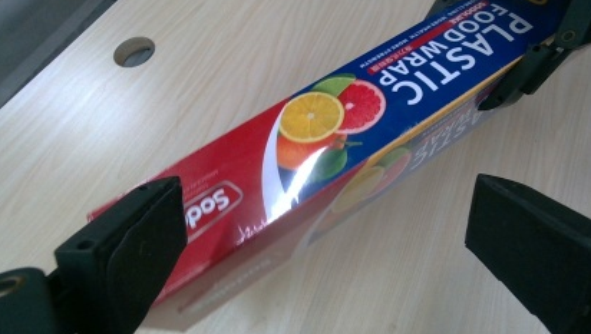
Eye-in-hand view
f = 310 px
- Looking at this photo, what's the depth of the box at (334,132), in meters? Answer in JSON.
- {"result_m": 0.139}
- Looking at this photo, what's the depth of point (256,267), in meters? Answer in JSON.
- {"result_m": 0.151}
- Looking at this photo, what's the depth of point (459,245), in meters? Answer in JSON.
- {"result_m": 0.245}
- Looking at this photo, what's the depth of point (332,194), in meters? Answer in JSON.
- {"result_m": 0.137}
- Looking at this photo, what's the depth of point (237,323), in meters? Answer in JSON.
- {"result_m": 0.230}
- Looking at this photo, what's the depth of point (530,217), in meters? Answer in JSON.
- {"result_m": 0.072}
